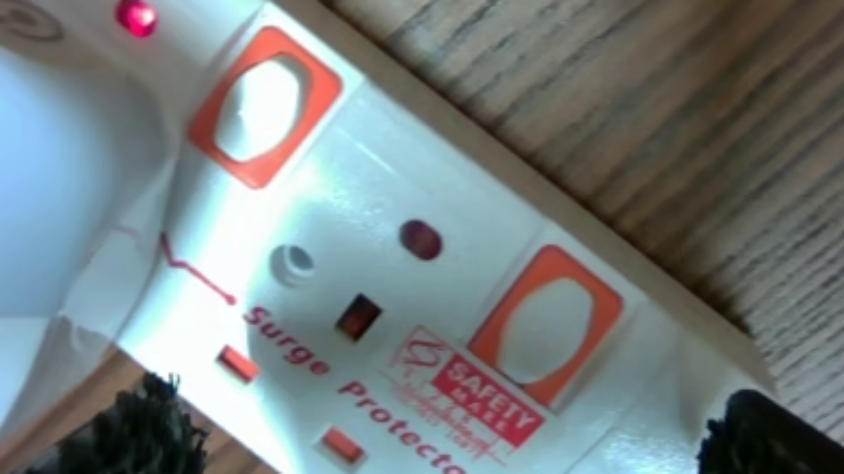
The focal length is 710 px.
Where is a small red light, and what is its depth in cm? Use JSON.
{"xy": [137, 16], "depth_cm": 10.6}
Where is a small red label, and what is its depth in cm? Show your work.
Location: (464, 384)
Edge pixels: (445, 368), (530, 434)
Size in pixels = √((530 - 445)² + (434 - 368)²) = 108 px
Real size ≈ 1.7 cm
Depth = focal length × real size / size in pixels = 710 × 1.7 / 108 = 11.2 cm
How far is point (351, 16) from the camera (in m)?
0.12
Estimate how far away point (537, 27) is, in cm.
11.9
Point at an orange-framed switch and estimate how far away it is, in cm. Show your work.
Location: (278, 91)
Edge pixels: (220, 163), (308, 53)
Size in pixels = √((308 - 220)² + (163 - 53)²) = 141 px
Real size ≈ 2.2 cm
Depth = focal length × real size / size in pixels = 710 × 2.2 / 141 = 11.1 cm
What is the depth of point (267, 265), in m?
0.11
